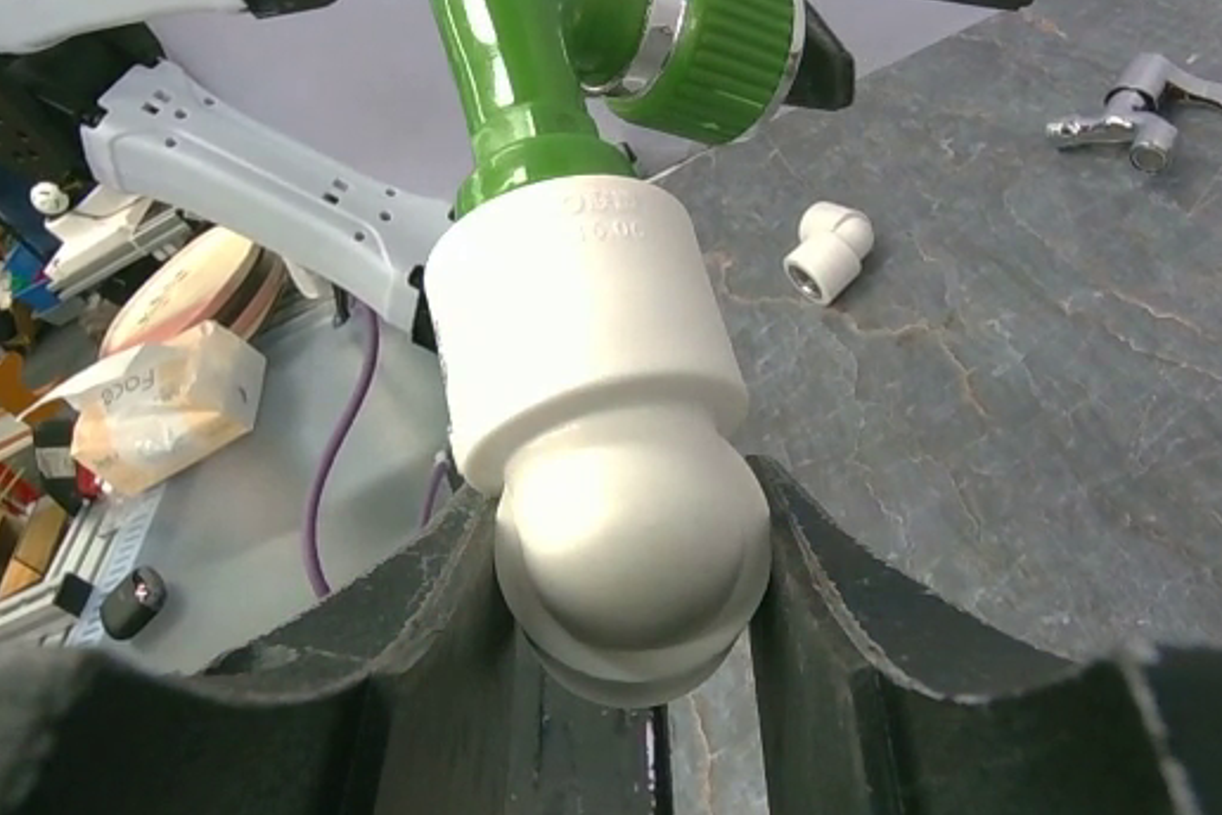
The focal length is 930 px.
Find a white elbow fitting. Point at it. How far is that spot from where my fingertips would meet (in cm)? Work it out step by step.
Where the fingertips would meet: pixel (640, 477), depth: about 14.9 cm
White elbow fitting: pixel (837, 238), depth: about 54.9 cm
Ahead = object depth - fingertip depth = 54.9 - 14.9 = 40.0 cm
Right of the fingertips: about 11.1 cm
Down from the fingertips: about -8.6 cm
Total distance = sqrt(ahead^2 + right^2 + down^2) = sqrt(40.0^2 + 11.1^2 + (-8.6)^2) = 42.4 cm
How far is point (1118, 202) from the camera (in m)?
0.505
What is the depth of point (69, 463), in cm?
81.8
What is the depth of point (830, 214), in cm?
56.3
